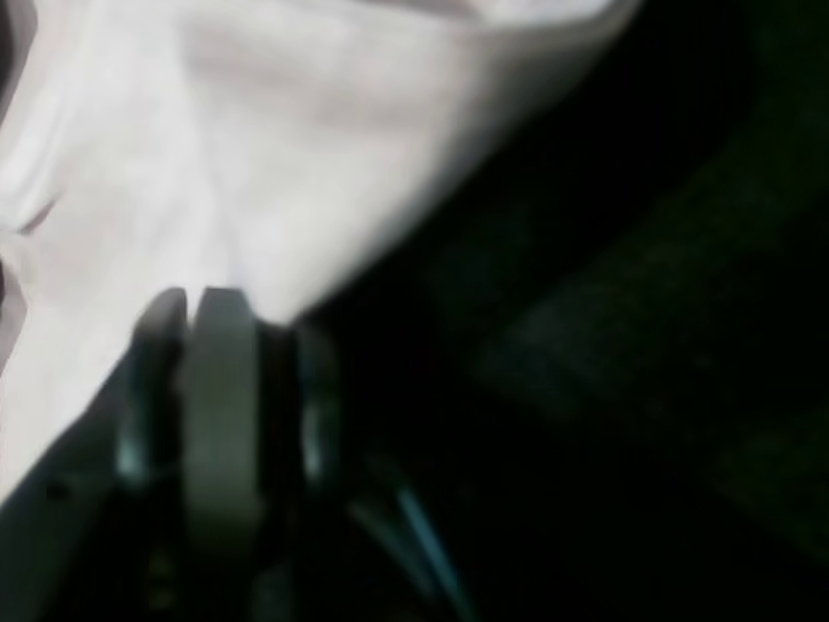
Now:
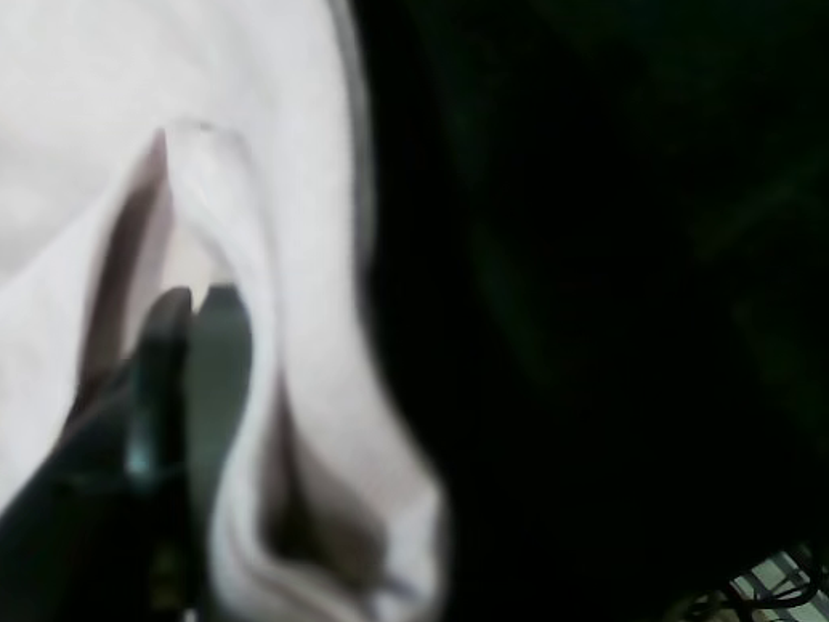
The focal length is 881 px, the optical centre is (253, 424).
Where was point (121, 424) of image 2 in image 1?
on the gripper
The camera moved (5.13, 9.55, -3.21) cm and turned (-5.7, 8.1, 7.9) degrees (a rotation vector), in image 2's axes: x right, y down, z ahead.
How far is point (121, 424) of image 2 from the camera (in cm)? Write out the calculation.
Match in image 1: it moves with the camera, so can't triangulate
Depth: about 9.4 cm
